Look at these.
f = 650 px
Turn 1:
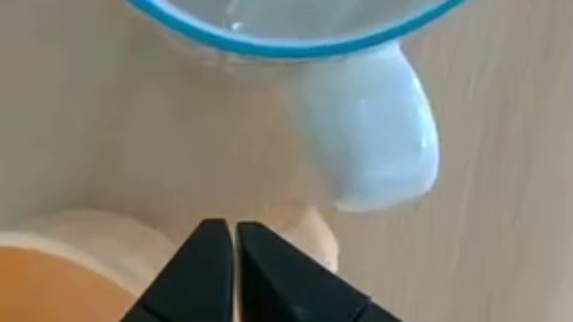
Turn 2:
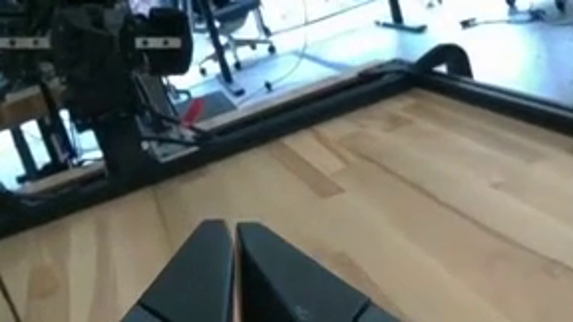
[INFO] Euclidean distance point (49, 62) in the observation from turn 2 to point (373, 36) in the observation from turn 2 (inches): 166.0
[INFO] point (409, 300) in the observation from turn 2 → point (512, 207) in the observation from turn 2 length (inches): 5.1
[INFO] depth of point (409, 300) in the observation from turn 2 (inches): 17.0
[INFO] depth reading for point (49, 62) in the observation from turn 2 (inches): 21.9
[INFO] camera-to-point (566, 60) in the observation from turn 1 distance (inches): 10.4
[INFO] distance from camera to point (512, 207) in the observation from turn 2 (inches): 20.1
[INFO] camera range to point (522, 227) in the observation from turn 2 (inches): 18.9
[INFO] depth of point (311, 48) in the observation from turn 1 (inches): 4.1
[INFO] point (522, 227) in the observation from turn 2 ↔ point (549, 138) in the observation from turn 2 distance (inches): 6.0
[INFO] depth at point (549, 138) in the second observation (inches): 23.7
